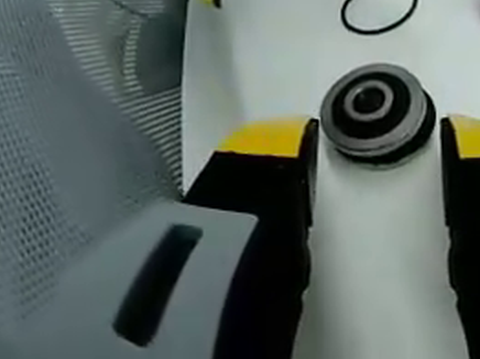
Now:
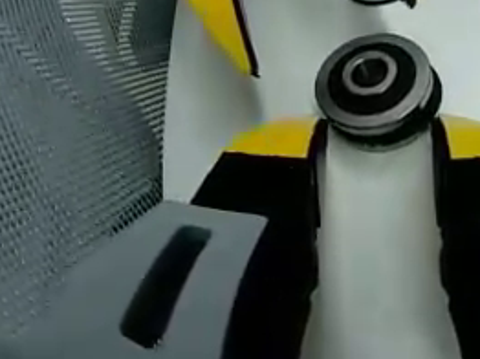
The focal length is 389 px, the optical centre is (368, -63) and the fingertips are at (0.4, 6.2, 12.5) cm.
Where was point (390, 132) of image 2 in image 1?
[389, 152]
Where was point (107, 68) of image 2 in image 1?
[115, 99]
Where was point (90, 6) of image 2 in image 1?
[94, 37]
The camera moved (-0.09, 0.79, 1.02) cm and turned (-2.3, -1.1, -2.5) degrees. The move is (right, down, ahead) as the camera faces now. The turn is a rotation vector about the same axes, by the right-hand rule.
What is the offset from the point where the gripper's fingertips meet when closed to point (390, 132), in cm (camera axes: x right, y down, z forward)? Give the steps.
Same point in image 1: (389, 152)
Lens distortion: too large to triangulate
Depth by eye ≈ 11.4 cm
Right of the camera ≈ 0.7 cm
Down from the camera ≈ 6.3 cm
From the fingertips = (right, down, depth) - fingertips = (0.7, 6.3, 11.4) - (0.4, 6.2, 12.5) = (0.3, 0.1, -1.1) cm
Would closing now pinch that exact spot? yes
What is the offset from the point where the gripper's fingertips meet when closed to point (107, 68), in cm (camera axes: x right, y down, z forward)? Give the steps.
Same point in image 1: (115, 99)
Lens distortion: too large to triangulate
Depth by eye ≈ 16.4 cm
Right of the camera ≈ -13.9 cm
Down from the camera ≈ 7.0 cm
From the fingertips = (right, down, depth) - fingertips = (-13.9, 7.0, 16.4) - (0.4, 6.2, 12.5) = (-14.3, 0.8, 3.9) cm
Would closing now pinch that exact spot? no
